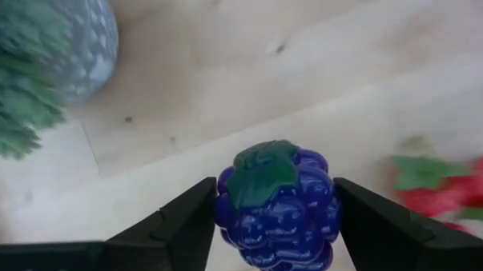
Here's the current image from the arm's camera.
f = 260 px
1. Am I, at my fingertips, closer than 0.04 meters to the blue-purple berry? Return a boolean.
True
